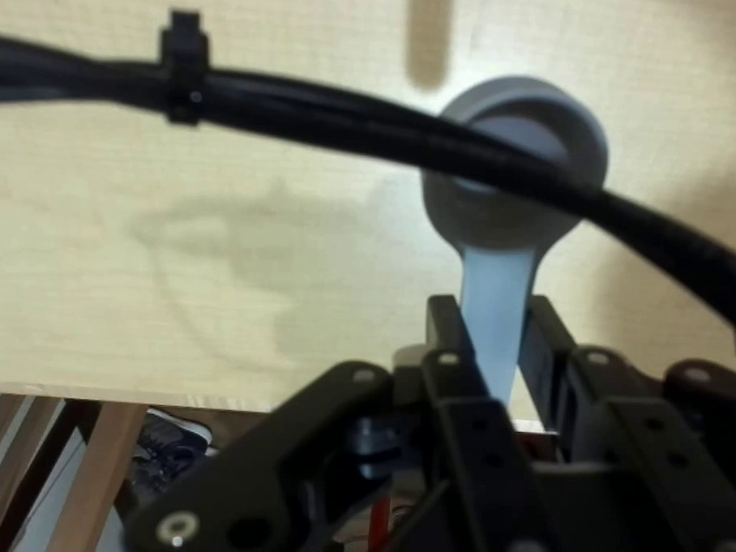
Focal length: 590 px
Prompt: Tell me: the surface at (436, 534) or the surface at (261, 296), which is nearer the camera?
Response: the surface at (436, 534)

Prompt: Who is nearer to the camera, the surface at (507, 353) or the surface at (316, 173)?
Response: the surface at (507, 353)

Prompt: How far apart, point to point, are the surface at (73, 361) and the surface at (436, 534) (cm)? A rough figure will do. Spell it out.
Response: forty-two centimetres

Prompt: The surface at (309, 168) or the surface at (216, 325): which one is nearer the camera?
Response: the surface at (309, 168)

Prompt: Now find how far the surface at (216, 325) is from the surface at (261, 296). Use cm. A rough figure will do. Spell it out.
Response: five centimetres

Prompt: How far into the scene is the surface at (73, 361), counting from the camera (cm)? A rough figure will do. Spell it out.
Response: forty-four centimetres

